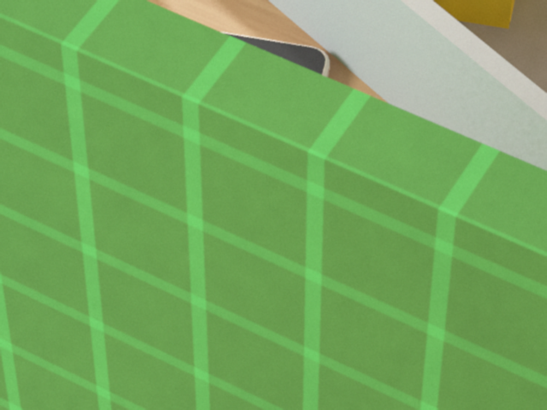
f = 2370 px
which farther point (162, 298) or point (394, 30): Point (394, 30).
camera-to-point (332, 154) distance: 19.3 inches.
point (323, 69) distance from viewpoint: 44.9 inches.
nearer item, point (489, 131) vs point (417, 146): Point (417, 146).
